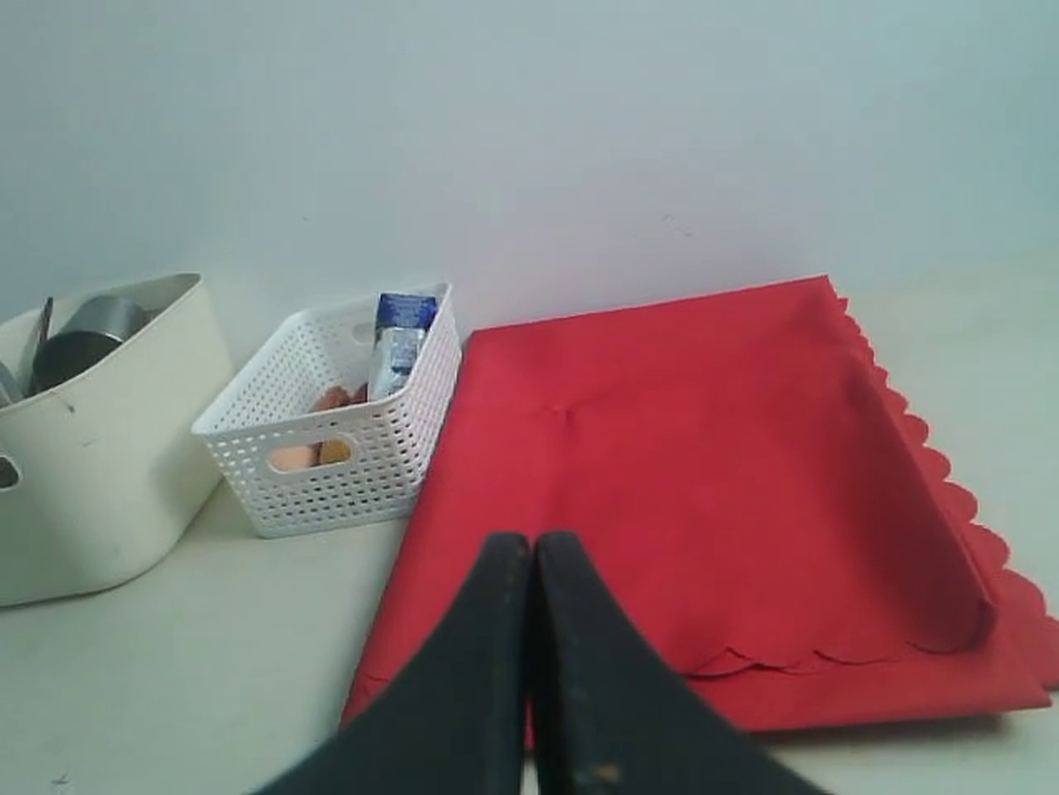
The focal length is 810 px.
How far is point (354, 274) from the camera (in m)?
0.69
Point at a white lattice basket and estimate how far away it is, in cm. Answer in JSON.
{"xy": [318, 351], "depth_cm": 70.8}
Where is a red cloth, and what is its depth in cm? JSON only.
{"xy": [755, 496], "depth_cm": 45.7}
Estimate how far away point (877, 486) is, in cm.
43.1
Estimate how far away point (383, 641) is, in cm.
40.2
